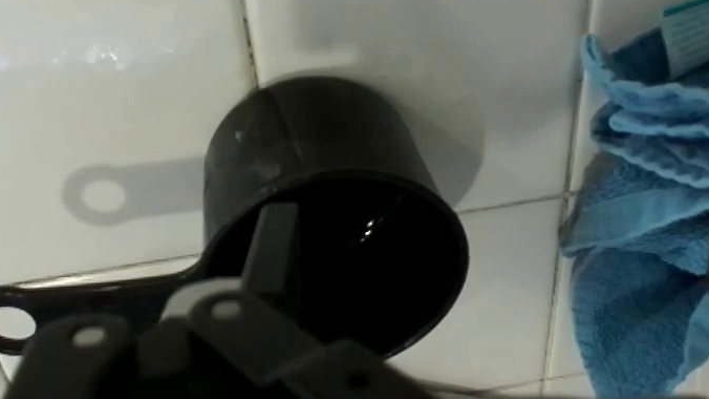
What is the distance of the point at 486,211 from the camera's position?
29.2cm

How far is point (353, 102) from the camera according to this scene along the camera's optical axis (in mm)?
230

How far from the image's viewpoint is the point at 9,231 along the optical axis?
261 mm

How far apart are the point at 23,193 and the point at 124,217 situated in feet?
0.107

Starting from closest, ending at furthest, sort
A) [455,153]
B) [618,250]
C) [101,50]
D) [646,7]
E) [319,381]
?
[319,381]
[101,50]
[646,7]
[455,153]
[618,250]

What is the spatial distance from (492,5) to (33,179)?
0.157 metres

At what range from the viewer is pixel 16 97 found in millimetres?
231

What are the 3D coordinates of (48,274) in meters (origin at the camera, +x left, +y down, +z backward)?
(0.107, 0.026, -0.276)

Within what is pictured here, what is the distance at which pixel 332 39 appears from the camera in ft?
0.775

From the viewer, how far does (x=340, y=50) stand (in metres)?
0.239

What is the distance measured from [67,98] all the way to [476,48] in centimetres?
12.9

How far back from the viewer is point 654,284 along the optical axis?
12.80 inches

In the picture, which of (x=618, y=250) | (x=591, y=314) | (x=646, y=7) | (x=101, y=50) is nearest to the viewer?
(x=101, y=50)

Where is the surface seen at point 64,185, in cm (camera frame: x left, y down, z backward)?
(9.5, -0.5, -25.4)

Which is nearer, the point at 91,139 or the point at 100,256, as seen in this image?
the point at 91,139

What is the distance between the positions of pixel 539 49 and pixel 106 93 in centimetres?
14.0

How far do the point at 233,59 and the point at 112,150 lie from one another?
0.051 m

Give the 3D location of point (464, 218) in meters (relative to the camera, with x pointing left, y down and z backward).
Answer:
(-0.042, 0.007, -0.293)

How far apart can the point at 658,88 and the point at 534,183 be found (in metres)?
0.076

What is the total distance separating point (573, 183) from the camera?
29.1 cm

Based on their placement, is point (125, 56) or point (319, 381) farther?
point (125, 56)

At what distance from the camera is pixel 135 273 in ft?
0.922

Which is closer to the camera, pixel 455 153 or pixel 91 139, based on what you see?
pixel 91 139
